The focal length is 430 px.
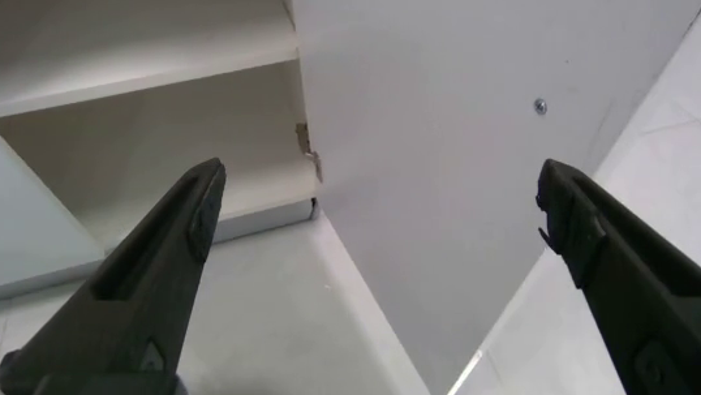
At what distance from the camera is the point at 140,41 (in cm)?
53.8

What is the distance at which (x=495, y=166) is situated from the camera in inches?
9.94

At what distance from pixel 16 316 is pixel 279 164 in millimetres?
533

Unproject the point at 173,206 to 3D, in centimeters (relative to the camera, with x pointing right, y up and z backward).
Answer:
(-4.1, -0.2, -9.9)

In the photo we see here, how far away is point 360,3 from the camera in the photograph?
332 millimetres

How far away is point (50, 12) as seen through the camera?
58.4 centimetres

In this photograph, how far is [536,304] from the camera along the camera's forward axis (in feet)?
2.353

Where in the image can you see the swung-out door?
(463,131)

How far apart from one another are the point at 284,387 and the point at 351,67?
1.675ft

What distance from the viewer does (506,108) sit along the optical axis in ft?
0.739

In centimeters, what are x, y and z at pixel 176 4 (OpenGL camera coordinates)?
(-24.6, 27.2, -58.8)

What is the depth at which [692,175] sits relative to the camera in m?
0.920

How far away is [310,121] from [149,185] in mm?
335

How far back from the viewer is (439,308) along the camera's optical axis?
1.381ft

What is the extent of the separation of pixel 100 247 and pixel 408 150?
570mm

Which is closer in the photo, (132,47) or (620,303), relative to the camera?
(620,303)

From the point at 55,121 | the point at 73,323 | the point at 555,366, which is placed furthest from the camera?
the point at 55,121

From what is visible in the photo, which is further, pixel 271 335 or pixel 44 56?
pixel 271 335
